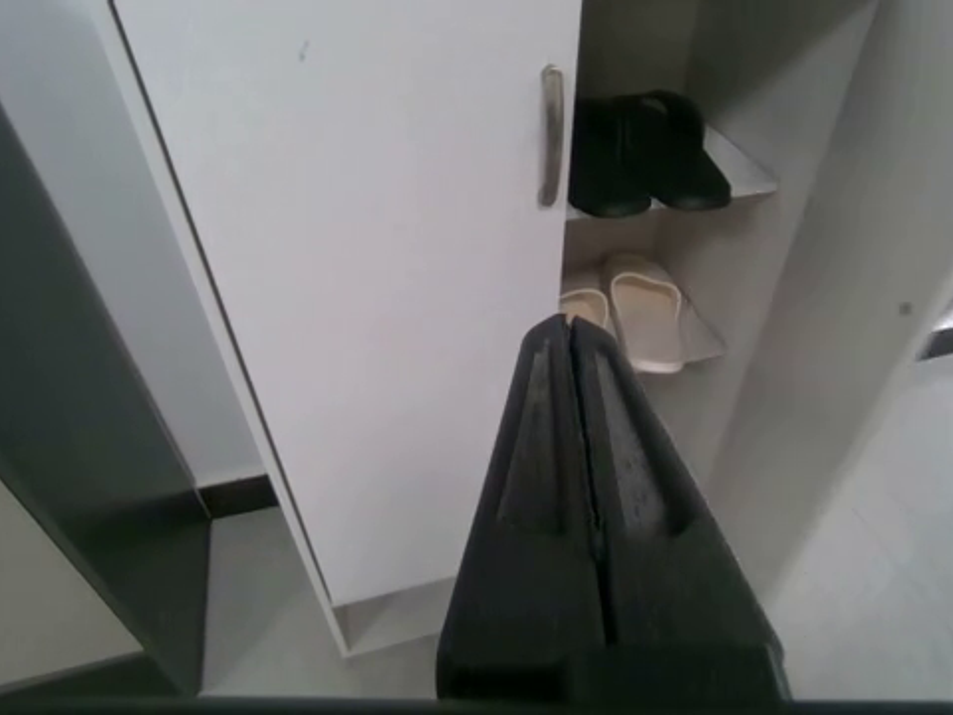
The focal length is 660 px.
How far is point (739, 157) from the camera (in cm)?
63.9
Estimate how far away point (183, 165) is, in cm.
36.3
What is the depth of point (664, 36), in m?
0.700
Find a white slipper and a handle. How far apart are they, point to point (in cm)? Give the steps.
White slipper: at (644, 294), depth ≈ 78.0 cm
Handle: at (550, 76), depth ≈ 38.4 cm
Offset in the image plane ≈ 15.7 cm
Depth offset = 78.0 - 38.4 = 39.6 cm
Distance = √(offset in the image plane² + depth offset²) = √(15.7² + 39.6²) = 42.6 cm
